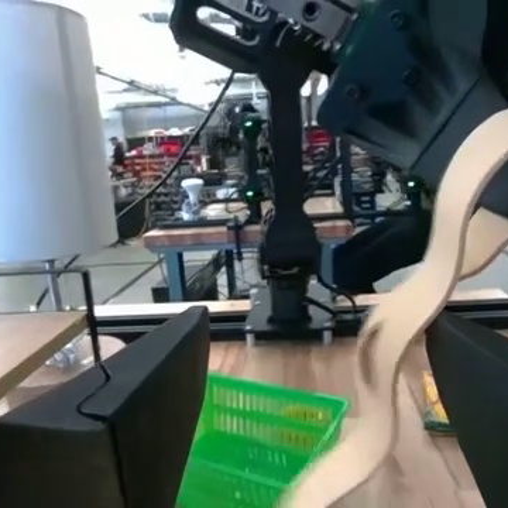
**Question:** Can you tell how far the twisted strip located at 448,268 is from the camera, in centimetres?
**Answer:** 9.9

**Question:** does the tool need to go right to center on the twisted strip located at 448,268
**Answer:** yes

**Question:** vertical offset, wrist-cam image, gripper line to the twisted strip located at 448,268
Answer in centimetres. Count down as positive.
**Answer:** -1.9

